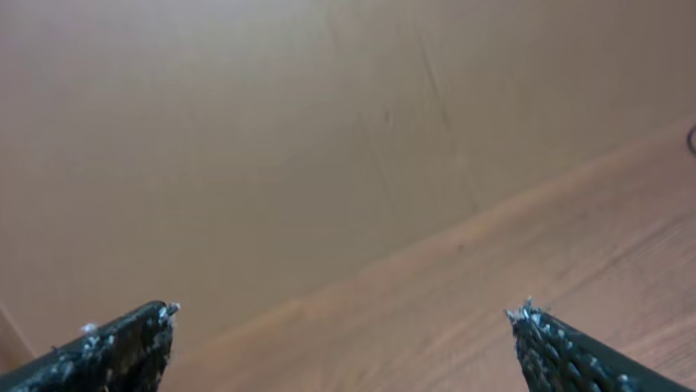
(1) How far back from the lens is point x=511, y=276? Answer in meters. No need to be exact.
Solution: 0.45 meters
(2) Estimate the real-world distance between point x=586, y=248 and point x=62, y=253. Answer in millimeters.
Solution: 784 millimeters
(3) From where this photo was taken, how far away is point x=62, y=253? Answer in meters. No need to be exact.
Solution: 0.58 meters
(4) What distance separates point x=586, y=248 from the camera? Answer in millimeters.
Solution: 440 millimeters
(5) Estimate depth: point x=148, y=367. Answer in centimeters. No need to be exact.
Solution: 8 centimeters
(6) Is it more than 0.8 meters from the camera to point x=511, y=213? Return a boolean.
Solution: false
